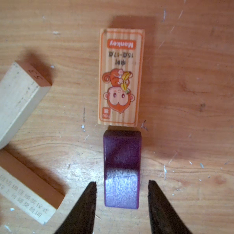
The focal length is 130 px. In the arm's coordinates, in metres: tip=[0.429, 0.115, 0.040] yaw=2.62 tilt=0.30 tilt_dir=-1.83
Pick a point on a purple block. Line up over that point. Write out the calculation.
Purple block: at (121, 167)
Where the gripper would land: (123, 186)
Gap right in the picture ≈ -0.002 m
Gap up in the picture ≈ 0.014 m
Picture right, in the arm's axes = (cos(yaw), sin(yaw)) = (cos(2.62), sin(2.62)) = (-0.867, 0.498)
Picture up, in the arm's axes = (-sin(yaw), cos(yaw)) = (-0.498, -0.867)
Move = gap right × picture right + gap up × picture up = -0.002 × (-0.867, 0.498) + 0.014 × (-0.498, -0.867) = (-0.005, -0.013) m
Goal = tip + move = (0.429, 0.115) + (-0.005, -0.013) = (0.424, 0.102) m
Distance to move = √((-0.005)² + (-0.013)²) = 0.014 m
Already lined up (within 0.02 m)? 0.014 < 0.02, so yes
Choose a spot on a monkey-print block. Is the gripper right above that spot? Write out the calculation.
Monkey-print block: at (121, 77)
Where the gripper would land: (123, 186)
Gap right in the picture ≈ -0.003 m
Gap up in the picture ≈ 0.074 m
Picture right, in the arm's axes = (cos(yaw), sin(yaw)) = (cos(2.62), sin(2.62)) = (-0.867, 0.498)
Picture up, in the arm's axes = (-sin(yaw), cos(yaw)) = (-0.498, -0.867)
Move = gap right × picture right + gap up × picture up = -0.003 × (-0.867, 0.498) + 0.074 × (-0.498, -0.867) = (-0.034, -0.066) m
Goal = tip + move = (0.429, 0.115) + (-0.034, -0.066) = (0.395, 0.049) m
Distance to move = √((-0.034)² + (-0.066)²) = 0.074 m
Lined up (within 0.02 m)? 0.074 ≥ 0.02, so no
